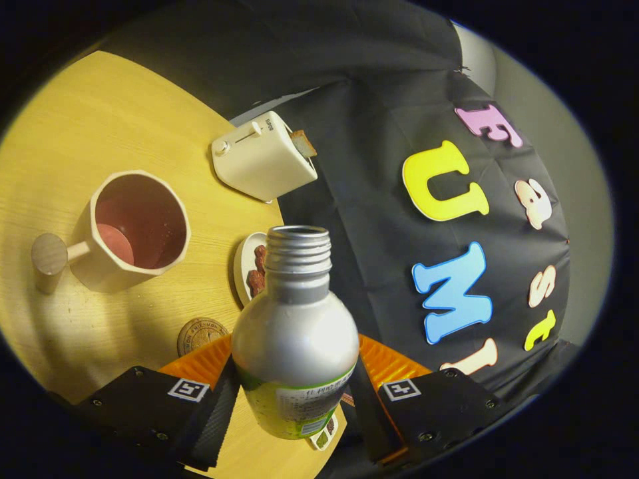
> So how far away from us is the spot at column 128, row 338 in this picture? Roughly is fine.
Estimated at 11cm.
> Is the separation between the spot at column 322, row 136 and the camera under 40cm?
no
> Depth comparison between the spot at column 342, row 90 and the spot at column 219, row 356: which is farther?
Farther: the spot at column 342, row 90
